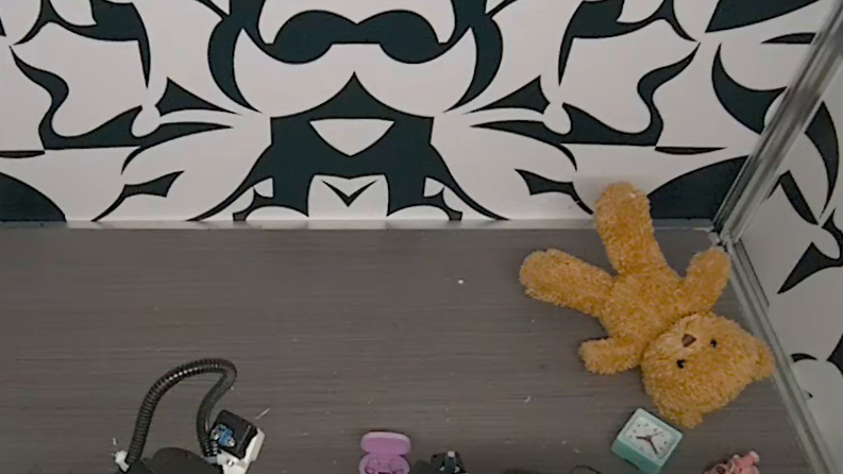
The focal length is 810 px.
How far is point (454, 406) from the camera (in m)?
1.043
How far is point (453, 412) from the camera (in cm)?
103.3
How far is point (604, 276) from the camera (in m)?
1.097
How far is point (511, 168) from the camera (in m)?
1.219
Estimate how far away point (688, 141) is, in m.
1.175
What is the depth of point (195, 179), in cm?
121.8
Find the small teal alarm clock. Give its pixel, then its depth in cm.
(644, 438), 99.1 cm
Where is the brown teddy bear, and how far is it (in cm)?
(697, 360), 98.1 cm
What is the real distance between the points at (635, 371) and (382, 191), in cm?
45.1
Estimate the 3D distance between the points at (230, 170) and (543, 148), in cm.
46.6
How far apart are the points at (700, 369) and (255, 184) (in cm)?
67.0
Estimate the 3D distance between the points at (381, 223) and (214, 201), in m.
0.268
